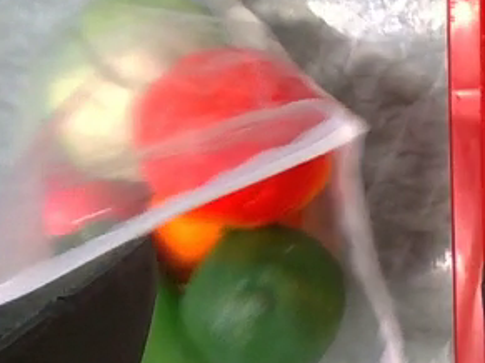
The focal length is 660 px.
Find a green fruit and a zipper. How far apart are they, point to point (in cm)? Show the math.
Green fruit: at (264, 302), depth ~ 25.0 cm
Zipper: at (192, 198), depth ~ 25.3 cm
Difference in the image plane ~ 4.8 cm
Depth difference = 25.3 - 25.0 = 0.3 cm
Straight-line distance = sqrt(difference in the image plane**2 + depth difference**2) = sqrt(4.8**2 + 0.3**2) = 4.8 cm
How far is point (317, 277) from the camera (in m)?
0.262
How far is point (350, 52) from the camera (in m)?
0.327
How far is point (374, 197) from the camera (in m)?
0.333
